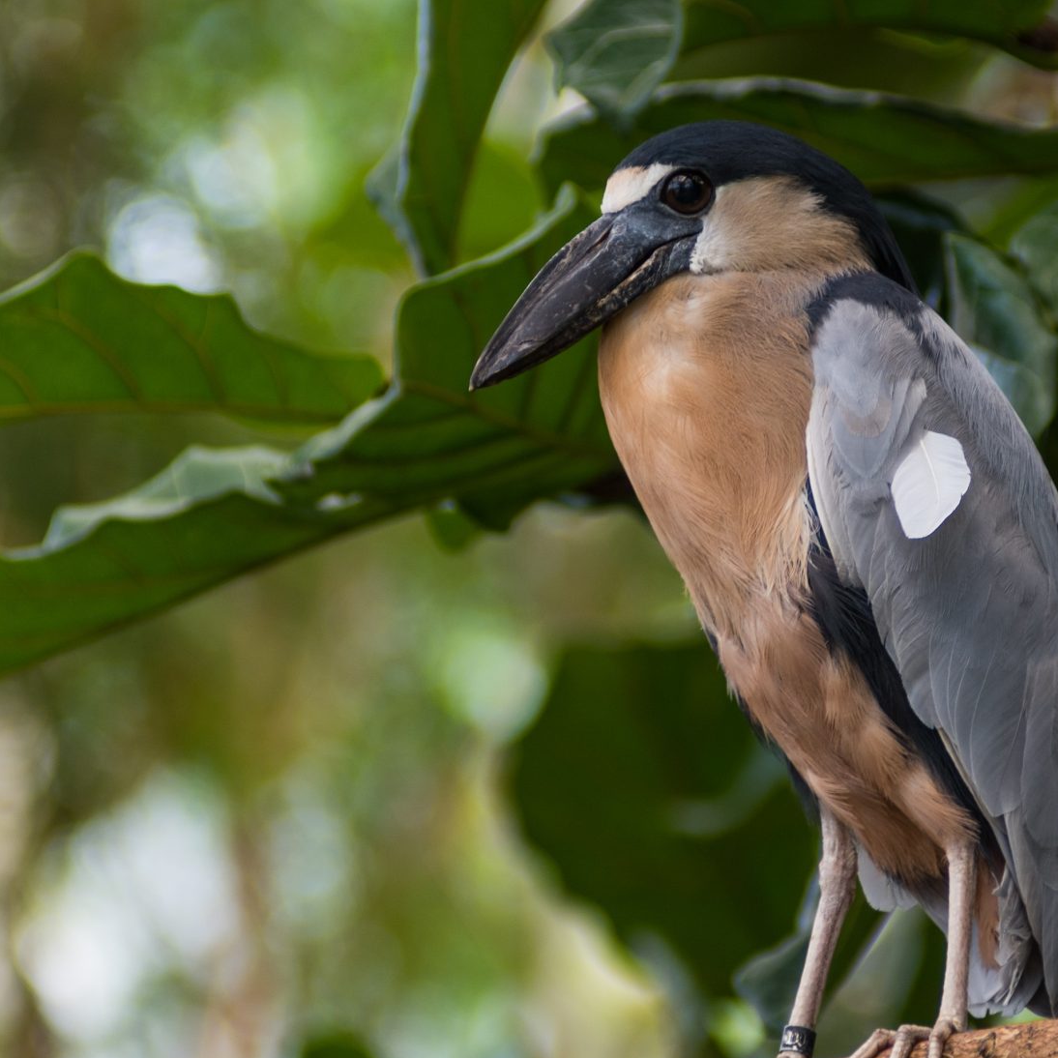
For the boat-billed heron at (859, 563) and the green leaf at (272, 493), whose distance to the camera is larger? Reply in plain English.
Of the boat-billed heron at (859, 563) and the green leaf at (272, 493), the more remote from the camera is the green leaf.
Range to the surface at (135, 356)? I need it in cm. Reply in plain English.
Looking through the camera, the surface at (135, 356) is about 102.7 centimeters away.
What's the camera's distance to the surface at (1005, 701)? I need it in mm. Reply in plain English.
The camera is separated from the surface at (1005, 701) by 853 millimeters.
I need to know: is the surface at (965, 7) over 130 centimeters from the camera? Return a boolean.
False
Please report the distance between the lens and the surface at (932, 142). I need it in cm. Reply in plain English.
The surface at (932, 142) sits 103.1 centimeters from the camera.
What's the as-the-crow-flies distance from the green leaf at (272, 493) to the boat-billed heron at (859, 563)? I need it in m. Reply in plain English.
Taking depth into account, the green leaf at (272, 493) and the boat-billed heron at (859, 563) are 0.271 meters apart.
